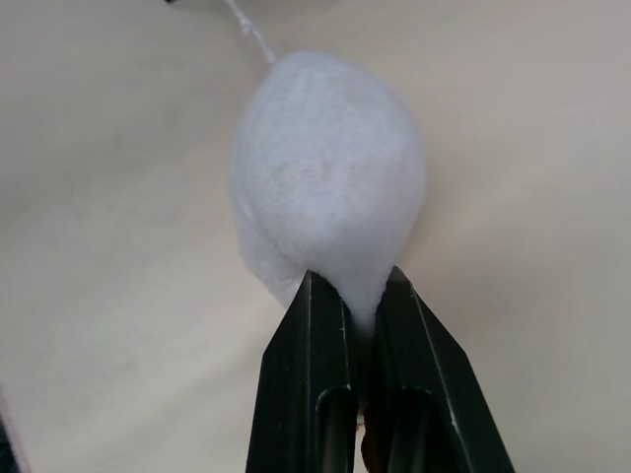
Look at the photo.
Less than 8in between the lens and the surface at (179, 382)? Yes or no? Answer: yes
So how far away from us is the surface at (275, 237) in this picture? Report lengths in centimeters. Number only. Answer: 8.1
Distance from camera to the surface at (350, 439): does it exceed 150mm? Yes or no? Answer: no
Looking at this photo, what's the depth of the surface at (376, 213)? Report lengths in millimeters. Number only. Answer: 71
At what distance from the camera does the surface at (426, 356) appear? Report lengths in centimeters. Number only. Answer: 6.4
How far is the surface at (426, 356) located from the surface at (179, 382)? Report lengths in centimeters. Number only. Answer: 8.8
